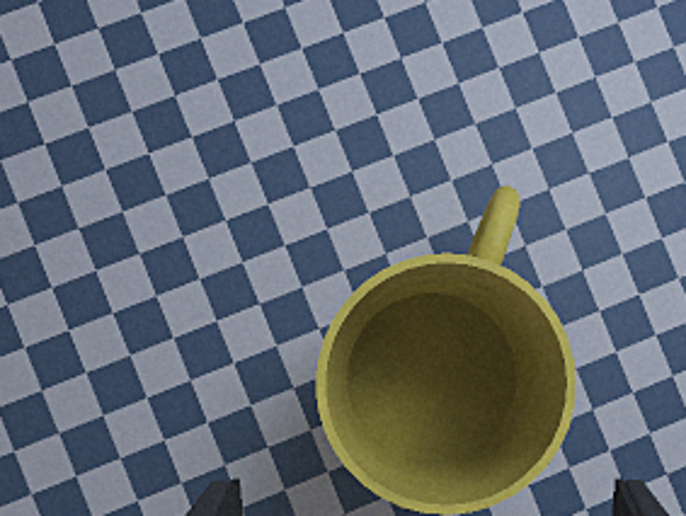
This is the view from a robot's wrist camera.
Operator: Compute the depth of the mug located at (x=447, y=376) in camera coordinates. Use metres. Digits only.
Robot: 0.335
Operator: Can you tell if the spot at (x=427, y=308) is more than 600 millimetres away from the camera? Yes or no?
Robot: No.
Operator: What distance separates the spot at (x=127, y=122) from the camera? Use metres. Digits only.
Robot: 0.366
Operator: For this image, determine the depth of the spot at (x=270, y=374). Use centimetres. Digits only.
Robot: 34.5
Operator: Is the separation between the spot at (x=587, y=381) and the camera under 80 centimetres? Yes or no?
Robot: Yes.
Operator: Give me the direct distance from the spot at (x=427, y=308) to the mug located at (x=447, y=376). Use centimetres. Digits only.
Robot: 3.2
